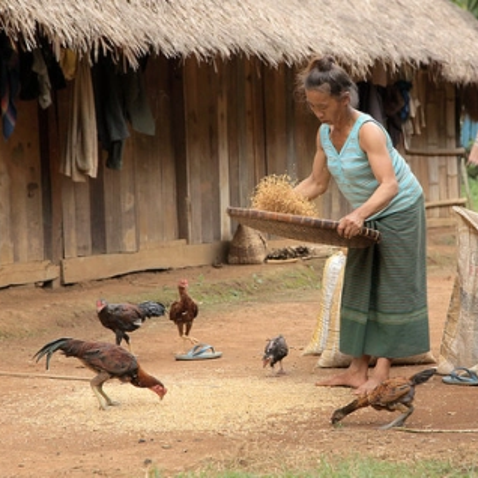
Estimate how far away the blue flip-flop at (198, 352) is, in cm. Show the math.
Endpoints: (174, 356), (222, 352)
True size ~ 30.9 cm
Size in the image = sqrt((222 - 174)**2 + (356 - 352)**2) = 48 px
Focal length ~ 1130 px
Depth = focal length * true size / size in the image = 1130 * 30.9 / 48 = 727.4 cm
